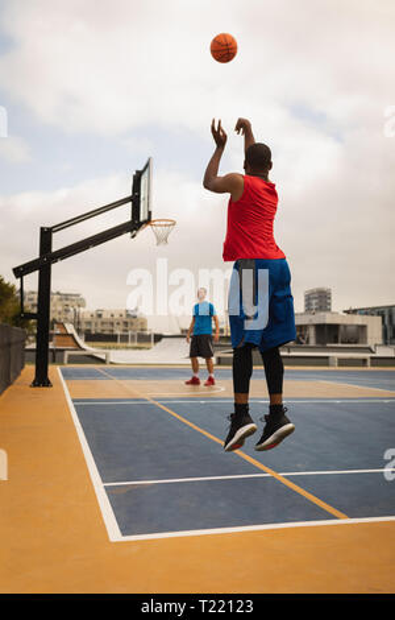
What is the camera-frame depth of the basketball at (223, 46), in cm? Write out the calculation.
Edge pixels: (223, 32), (223, 63)
Physical size across the view ≈ 23.5 cm
Size in the image = 63 - 32 = 31 px
Focal length ≈ 540 px
Distance = focal length · physical size / size in the image = 540 · 23.5 / 31 = 409.4 cm
